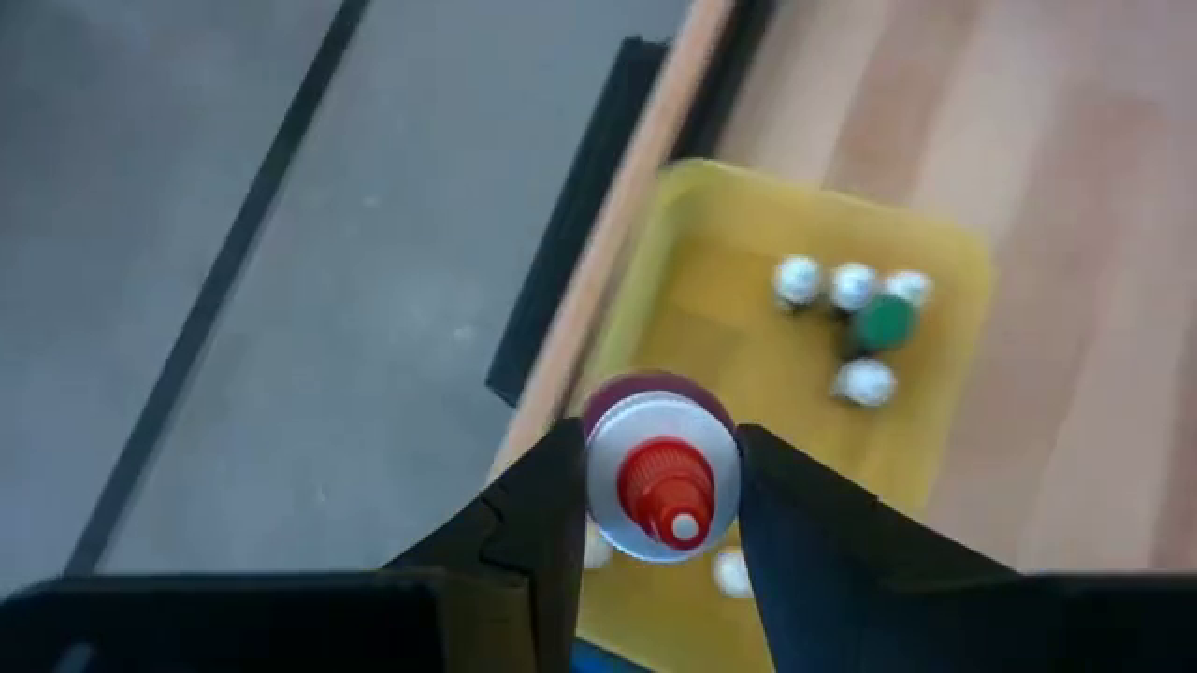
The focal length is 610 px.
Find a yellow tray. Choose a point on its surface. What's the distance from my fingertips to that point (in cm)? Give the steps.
Where the fingertips would meet: pixel (659, 448), depth ~ 11.0 cm
Yellow tray: pixel (696, 324), depth ~ 29.6 cm
Forward = object depth - fingertip depth = 29.6 - 11.0 = 18.6 cm
Right of the fingertips ~ 3.5 cm
Down from the fingertips ~ -2.8 cm
Total distance = sqrt(forward**2 + right**2 + down**2) = sqrt(18.6**2 + 3.5**2 + (-2.8)**2) = 19.1 cm
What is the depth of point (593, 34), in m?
1.303
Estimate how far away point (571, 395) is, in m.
0.302
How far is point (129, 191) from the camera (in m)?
1.514
